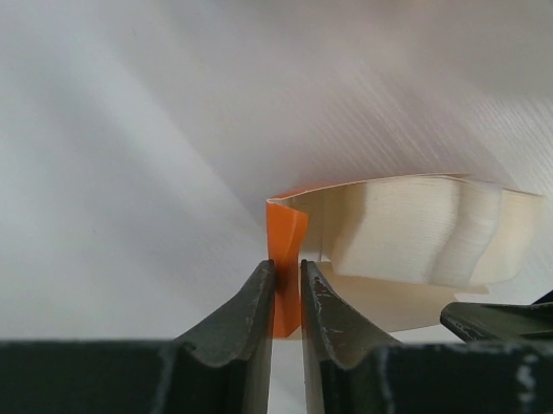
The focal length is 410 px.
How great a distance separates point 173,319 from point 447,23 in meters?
0.273

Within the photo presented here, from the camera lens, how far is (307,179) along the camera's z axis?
0.274 metres

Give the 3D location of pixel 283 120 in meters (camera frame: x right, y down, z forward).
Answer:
(0.005, -0.056, 0.269)

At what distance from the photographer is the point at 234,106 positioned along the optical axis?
27.0 centimetres

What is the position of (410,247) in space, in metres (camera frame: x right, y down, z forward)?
(0.054, 0.016, 0.162)

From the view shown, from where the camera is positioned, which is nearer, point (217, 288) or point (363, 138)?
point (363, 138)

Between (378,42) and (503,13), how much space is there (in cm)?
7.5

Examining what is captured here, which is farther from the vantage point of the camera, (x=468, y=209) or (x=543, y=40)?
(x=543, y=40)

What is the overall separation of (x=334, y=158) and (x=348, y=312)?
18.5cm

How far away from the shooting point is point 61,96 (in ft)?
0.931

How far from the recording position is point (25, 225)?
30.7 centimetres

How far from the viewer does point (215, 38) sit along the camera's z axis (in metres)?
0.263

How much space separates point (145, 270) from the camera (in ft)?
0.993

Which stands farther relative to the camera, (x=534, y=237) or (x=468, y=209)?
(x=534, y=237)

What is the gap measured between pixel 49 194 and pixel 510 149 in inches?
12.45

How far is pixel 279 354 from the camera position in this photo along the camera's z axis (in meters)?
0.303

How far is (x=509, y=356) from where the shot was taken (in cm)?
3.3

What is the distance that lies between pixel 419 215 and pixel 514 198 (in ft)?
0.466

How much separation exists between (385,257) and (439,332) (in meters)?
0.156

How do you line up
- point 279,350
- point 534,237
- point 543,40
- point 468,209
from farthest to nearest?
1. point 279,350
2. point 534,237
3. point 543,40
4. point 468,209

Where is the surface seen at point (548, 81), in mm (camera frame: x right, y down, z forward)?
(167, -77, 245)

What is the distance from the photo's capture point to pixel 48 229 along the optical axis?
0.306m

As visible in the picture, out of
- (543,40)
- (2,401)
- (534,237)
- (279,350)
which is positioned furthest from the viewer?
(279,350)
